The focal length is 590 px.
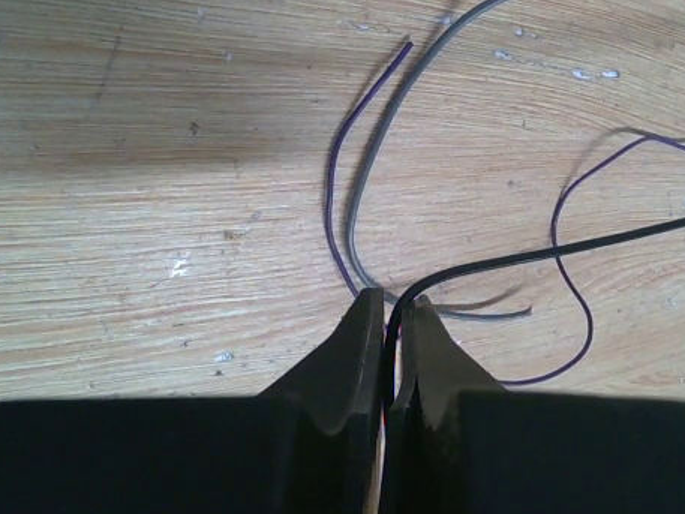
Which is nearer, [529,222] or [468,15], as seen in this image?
[468,15]

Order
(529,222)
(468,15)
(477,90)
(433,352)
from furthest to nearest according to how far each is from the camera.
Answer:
(529,222) → (477,90) → (468,15) → (433,352)

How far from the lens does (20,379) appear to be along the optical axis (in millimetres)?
169

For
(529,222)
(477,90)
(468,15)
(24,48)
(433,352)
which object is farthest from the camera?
(529,222)

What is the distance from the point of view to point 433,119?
185mm

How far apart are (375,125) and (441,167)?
0.103 ft

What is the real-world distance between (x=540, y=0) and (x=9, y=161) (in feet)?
0.517

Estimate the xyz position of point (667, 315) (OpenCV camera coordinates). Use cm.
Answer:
(18.1, 3.3, 31.3)

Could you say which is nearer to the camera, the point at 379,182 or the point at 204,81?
the point at 204,81

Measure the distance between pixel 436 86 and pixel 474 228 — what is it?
60mm

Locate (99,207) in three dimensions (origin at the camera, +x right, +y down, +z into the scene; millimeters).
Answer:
(-62, -13, 155)

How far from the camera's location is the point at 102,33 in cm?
13.6

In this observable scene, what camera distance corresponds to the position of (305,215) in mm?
182

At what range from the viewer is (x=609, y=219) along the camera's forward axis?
250mm

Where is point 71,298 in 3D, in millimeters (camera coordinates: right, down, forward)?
(-73, 11, 164)

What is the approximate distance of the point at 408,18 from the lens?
165 mm

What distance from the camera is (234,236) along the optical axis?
17.6cm

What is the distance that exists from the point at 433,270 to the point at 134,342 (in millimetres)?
105

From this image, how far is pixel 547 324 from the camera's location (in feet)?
0.874

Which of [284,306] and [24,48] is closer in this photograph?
[24,48]

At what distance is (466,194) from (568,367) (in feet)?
0.451

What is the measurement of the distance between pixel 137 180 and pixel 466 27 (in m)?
0.105

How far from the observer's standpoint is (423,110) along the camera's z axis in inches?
7.16
